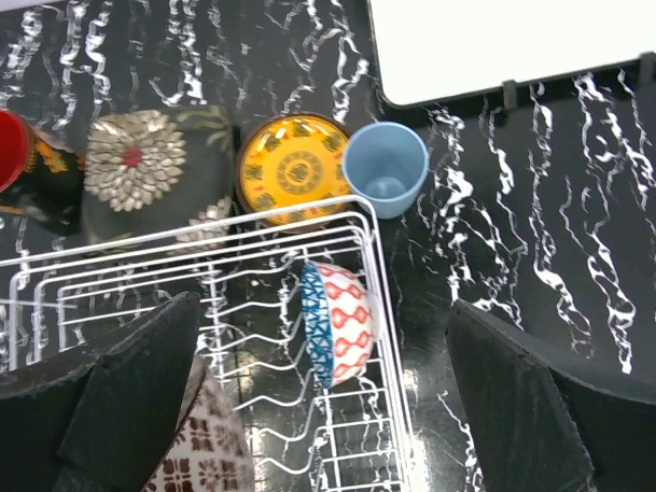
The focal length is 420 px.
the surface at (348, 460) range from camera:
17 in
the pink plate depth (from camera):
Not in this picture
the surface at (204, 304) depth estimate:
19 in
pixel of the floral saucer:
(140, 165)
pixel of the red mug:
(0, 154)
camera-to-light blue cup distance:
19 in
